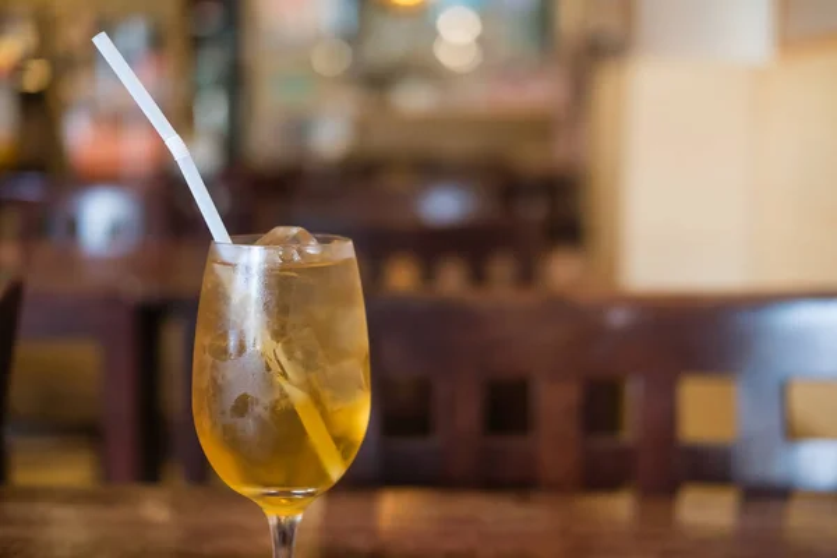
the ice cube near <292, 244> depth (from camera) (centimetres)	59.7
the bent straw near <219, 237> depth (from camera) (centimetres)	60.7
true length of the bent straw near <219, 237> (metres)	0.197
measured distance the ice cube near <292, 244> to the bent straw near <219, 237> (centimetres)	3.2
